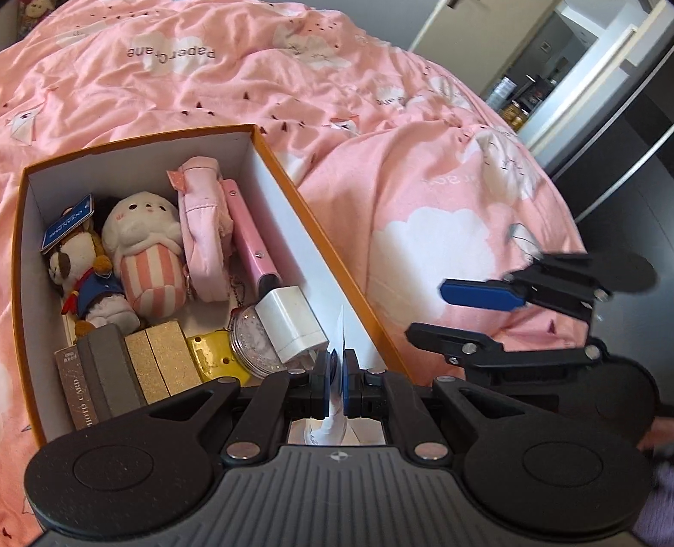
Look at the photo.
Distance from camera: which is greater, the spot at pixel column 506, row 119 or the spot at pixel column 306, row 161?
spot at pixel column 506, row 119
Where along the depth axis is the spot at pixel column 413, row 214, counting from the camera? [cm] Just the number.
31.0
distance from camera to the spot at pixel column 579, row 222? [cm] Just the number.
147.7
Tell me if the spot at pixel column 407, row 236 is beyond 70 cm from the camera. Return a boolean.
False
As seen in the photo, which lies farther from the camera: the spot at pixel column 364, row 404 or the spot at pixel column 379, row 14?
spot at pixel column 379, row 14
